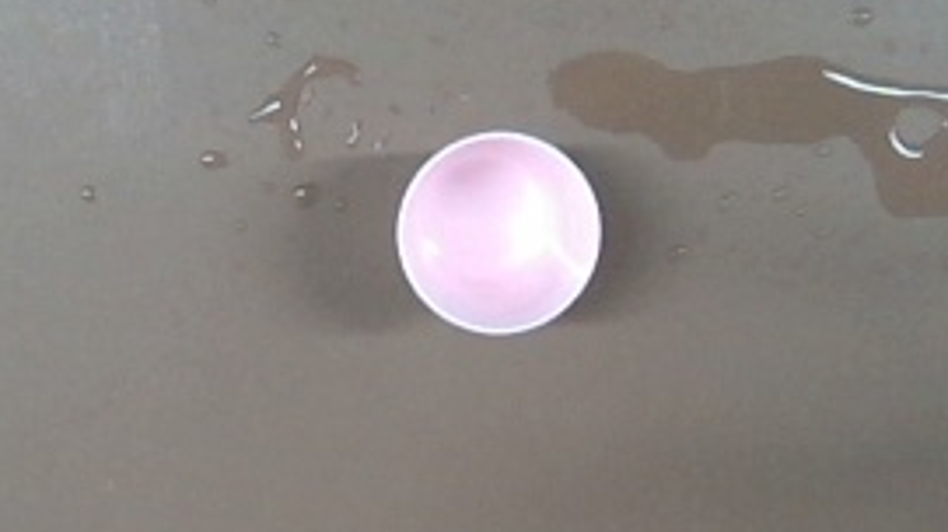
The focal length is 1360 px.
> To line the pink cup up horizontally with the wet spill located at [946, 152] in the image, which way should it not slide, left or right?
left
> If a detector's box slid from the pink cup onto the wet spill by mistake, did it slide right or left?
right
